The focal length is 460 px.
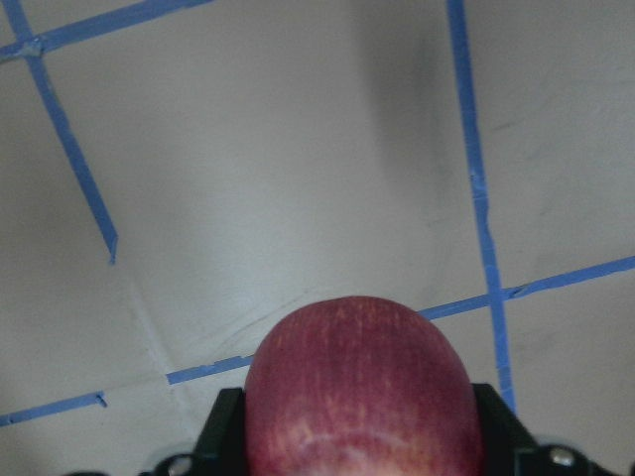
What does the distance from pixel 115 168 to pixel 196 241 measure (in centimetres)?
6.9

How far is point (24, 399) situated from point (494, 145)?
389 mm

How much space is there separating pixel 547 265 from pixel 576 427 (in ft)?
0.516

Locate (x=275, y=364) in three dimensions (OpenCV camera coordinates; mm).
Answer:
(-13, 36, 130)

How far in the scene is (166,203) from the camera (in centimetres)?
30.1

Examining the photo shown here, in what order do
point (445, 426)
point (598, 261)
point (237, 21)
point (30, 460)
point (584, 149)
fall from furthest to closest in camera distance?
1. point (30, 460)
2. point (598, 261)
3. point (584, 149)
4. point (237, 21)
5. point (445, 426)

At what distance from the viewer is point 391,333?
0.130 m

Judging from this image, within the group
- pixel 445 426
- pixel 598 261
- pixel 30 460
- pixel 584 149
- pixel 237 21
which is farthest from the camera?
pixel 30 460

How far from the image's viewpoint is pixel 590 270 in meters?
0.328

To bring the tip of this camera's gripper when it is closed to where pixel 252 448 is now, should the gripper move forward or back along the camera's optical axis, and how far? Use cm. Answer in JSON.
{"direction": "back", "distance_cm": 4.0}

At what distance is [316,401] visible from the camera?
0.114 metres

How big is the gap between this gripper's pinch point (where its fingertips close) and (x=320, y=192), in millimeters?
166

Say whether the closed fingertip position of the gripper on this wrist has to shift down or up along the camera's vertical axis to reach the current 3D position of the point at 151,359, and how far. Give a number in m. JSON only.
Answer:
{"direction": "down", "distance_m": 0.033}

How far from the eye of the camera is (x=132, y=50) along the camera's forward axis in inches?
10.55

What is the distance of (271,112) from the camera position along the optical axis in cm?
28.3

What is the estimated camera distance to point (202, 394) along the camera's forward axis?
355mm

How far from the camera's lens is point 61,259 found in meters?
0.313

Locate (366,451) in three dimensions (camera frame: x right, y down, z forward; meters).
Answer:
(0.011, 0.050, 0.107)

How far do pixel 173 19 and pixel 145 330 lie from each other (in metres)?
0.209

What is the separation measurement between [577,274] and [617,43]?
0.153 meters

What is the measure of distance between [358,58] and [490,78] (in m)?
0.081

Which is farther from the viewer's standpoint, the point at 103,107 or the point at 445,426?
the point at 103,107

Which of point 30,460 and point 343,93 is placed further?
point 30,460

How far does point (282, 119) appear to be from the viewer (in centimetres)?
28.4

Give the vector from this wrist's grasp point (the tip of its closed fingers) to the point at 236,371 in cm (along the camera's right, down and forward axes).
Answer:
(-7.4, 4.3, 18.8)

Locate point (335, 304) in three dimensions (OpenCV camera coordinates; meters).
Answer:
(0.005, 0.021, 0.146)

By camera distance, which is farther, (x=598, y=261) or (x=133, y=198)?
(x=598, y=261)
